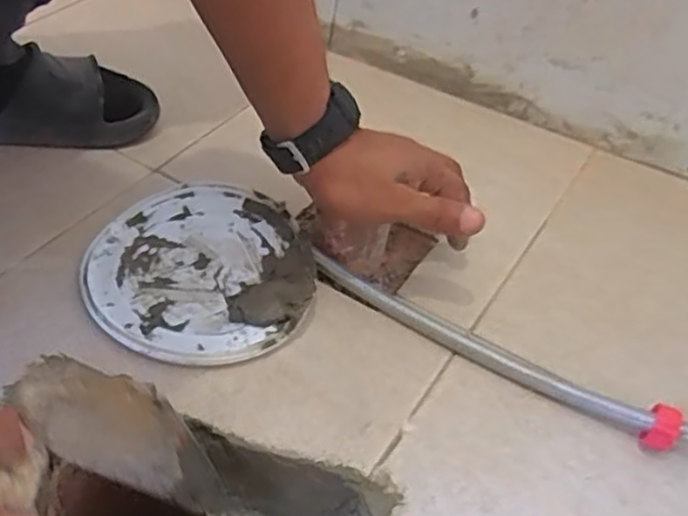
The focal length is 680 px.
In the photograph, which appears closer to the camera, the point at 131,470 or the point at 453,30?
the point at 131,470

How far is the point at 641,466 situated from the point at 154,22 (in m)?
0.704

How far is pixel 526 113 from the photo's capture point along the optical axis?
2.479ft

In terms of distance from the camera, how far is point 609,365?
0.507 metres

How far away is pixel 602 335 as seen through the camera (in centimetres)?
52.8

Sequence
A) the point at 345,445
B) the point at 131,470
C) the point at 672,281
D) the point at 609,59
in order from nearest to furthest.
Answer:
1. the point at 131,470
2. the point at 345,445
3. the point at 672,281
4. the point at 609,59

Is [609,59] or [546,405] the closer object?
[546,405]

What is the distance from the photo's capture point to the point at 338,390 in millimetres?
454

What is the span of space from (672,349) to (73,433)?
16.29 inches

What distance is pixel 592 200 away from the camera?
0.670 meters

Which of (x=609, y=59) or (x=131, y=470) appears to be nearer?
(x=131, y=470)

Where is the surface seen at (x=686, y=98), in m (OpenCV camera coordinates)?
(0.286, -0.137, 0.677)

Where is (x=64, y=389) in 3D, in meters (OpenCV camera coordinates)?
(-0.142, 0.067, 0.324)

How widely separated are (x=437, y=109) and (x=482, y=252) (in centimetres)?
23.1

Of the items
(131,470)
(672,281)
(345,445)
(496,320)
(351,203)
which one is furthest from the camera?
(672,281)

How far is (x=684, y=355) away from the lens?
1.753 ft

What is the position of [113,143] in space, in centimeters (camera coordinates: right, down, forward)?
(-22.1, -11.0, 62.6)

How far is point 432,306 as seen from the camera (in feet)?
1.760

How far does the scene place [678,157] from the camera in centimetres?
70.7

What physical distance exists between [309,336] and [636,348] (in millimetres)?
225

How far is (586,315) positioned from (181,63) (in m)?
0.523

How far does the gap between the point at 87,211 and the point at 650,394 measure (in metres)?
0.429

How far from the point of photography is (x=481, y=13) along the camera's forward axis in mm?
729
